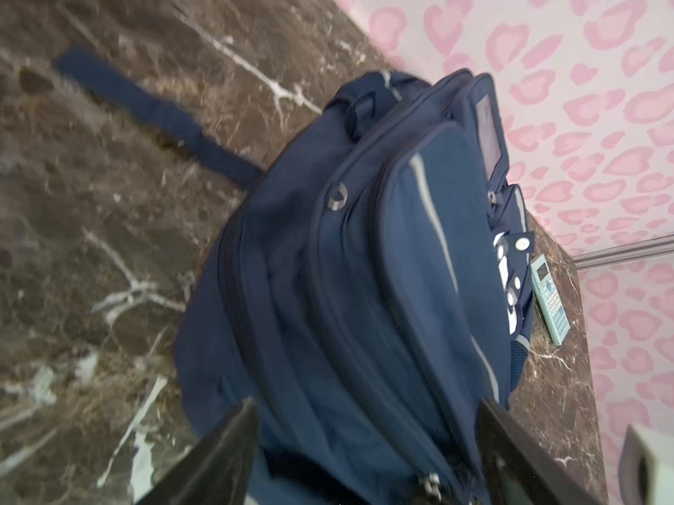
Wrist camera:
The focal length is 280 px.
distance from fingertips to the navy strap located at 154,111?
25.3 centimetres
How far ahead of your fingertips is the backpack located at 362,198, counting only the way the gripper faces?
8.9 centimetres
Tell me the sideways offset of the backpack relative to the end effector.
left by 0.2 centimetres
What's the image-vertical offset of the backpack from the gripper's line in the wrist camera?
up by 4.2 centimetres
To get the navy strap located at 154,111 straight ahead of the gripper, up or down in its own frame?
up
